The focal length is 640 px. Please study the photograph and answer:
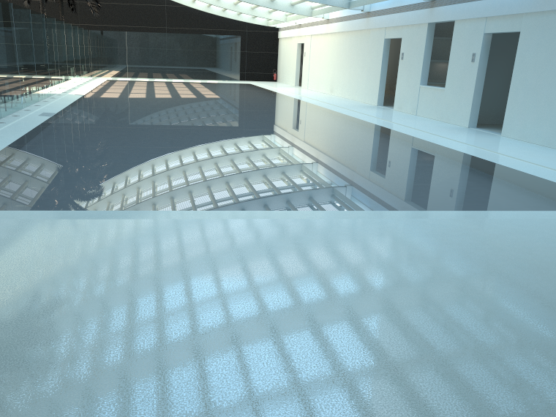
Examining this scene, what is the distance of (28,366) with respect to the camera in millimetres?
3316

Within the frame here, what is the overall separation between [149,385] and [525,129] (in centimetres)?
1377

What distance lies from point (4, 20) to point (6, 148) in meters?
6.84

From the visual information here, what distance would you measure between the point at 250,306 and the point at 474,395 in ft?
5.48

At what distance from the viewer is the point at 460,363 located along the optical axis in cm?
365

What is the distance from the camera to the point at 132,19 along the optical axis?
139ft

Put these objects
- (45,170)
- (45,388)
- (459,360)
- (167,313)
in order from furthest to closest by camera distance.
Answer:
(45,170) > (167,313) > (459,360) > (45,388)

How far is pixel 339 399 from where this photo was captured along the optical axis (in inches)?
124

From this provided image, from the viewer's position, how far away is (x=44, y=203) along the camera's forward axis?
739 centimetres

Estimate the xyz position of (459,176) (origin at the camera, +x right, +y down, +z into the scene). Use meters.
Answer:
(2.82, -0.46, 10.40)

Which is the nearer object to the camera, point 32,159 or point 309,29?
point 32,159

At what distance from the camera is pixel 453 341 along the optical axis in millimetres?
3954

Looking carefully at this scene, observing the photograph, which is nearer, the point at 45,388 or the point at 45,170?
the point at 45,388

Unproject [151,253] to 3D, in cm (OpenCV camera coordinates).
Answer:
(-109, 38, 548)

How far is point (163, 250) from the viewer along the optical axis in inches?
220

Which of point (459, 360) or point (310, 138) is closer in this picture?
point (459, 360)

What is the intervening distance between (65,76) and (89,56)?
495 inches

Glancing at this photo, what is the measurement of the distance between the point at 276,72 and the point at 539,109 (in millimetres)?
31302

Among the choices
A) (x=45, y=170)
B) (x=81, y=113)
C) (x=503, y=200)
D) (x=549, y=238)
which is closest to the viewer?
(x=549, y=238)

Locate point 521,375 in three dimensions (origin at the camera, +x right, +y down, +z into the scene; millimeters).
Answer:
(1361, 927, 3530)

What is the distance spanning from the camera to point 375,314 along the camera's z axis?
4.34 m

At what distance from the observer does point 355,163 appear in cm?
1131

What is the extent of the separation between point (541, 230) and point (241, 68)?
3880 centimetres
